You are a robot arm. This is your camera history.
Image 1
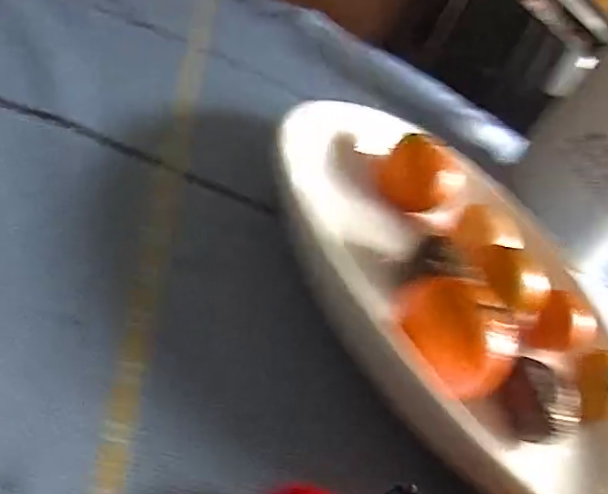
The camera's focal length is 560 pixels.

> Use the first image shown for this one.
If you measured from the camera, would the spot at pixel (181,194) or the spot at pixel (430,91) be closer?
the spot at pixel (181,194)
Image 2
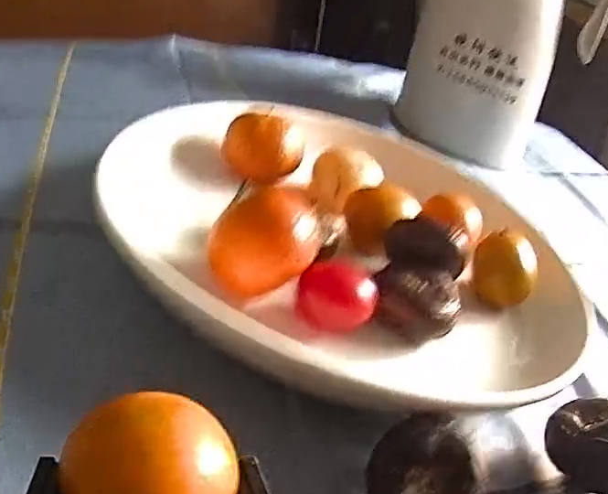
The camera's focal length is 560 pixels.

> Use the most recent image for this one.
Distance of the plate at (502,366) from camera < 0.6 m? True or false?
true
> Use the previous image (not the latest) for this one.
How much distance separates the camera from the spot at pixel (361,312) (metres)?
0.170 m or so.
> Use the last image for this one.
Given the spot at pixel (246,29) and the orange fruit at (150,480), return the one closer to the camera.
I'd say the orange fruit at (150,480).
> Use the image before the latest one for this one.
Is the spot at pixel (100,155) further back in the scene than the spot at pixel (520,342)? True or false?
false
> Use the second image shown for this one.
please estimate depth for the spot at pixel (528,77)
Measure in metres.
0.486 m, roughly.
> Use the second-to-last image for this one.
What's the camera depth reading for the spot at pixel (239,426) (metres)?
The spot at pixel (239,426) sits about 0.162 m away.
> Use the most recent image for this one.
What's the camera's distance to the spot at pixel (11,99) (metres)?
0.393 m from the camera.
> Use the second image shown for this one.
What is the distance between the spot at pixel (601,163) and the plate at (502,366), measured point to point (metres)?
1.607 m
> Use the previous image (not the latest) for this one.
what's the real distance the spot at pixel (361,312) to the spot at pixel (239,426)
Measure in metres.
0.050 m
